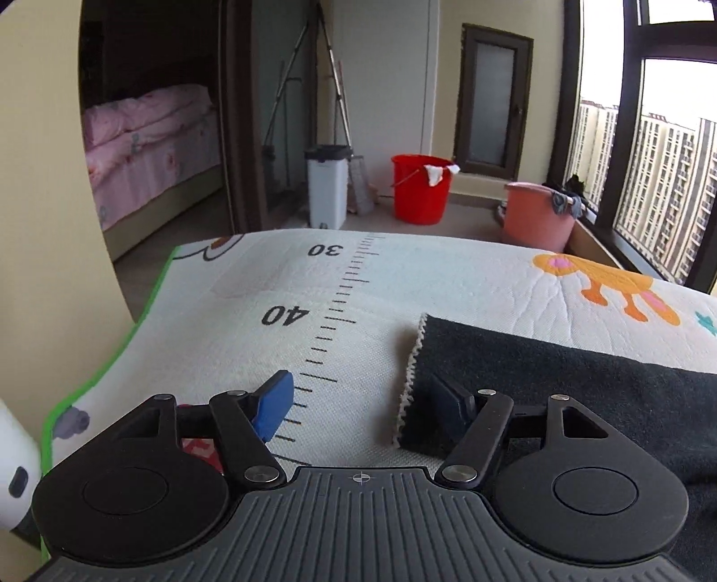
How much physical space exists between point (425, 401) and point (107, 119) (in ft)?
4.750

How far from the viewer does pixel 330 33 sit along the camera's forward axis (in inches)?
59.92

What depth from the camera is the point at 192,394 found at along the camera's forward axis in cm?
17.3

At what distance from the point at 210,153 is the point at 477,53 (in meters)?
1.709

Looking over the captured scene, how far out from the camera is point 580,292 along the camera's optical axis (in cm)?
27.1

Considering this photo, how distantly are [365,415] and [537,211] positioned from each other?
4.780 feet

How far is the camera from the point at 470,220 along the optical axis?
1.815 m

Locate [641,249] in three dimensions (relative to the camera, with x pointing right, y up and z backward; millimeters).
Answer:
(1170, 187, -1014)

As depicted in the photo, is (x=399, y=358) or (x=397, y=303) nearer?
(x=399, y=358)

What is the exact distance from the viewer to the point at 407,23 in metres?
1.450

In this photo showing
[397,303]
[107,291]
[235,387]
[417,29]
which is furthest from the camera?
[417,29]

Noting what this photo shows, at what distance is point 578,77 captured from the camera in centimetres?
135.8

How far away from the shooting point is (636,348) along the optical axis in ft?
0.667

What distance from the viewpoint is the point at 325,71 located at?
165.0 cm

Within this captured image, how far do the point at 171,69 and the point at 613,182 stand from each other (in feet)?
8.746

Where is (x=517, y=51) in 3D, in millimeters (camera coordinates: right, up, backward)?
(944, 1453, -1439)

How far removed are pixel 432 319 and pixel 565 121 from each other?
211.2 centimetres

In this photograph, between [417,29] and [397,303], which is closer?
[397,303]

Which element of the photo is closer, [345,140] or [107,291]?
[107,291]

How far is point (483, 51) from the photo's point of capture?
1.500 metres

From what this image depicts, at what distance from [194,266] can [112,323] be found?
29.8 cm

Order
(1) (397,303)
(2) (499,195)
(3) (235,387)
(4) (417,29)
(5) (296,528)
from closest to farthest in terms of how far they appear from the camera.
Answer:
(5) (296,528)
(3) (235,387)
(1) (397,303)
(4) (417,29)
(2) (499,195)

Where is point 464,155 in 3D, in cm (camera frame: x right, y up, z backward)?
(65.7, 86.9, -190.0)
